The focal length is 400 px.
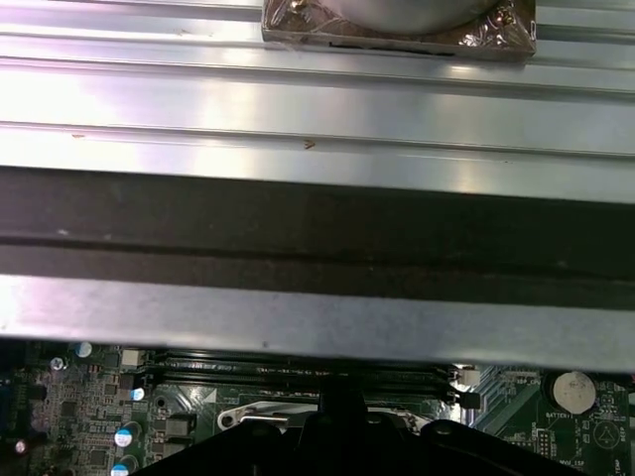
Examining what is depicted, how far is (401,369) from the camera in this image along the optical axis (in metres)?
0.184

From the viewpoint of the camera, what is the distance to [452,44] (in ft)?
0.739

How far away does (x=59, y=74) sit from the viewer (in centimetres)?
22.8

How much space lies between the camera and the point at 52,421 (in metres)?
0.181

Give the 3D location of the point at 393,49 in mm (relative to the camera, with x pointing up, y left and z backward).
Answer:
(114, -46, -232)

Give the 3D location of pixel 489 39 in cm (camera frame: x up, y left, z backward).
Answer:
(11.8, -10.1, -22.6)

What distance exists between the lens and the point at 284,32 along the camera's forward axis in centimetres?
22.4

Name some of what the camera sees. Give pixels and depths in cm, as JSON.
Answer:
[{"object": "coin battery", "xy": [572, 392], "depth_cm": 18.0}, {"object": "ribbed table", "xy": [317, 100], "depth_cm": 23.0}]

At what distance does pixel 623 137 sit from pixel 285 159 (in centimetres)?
19.8

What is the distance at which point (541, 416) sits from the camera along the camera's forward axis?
184 mm

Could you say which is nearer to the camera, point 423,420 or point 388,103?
point 423,420

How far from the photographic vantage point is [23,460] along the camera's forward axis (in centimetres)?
17.5

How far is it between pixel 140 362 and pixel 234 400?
0.046 m

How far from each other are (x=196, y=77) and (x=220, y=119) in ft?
0.096

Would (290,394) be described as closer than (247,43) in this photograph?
Yes

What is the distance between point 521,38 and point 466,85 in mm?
40

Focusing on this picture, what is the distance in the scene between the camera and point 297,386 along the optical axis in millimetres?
184
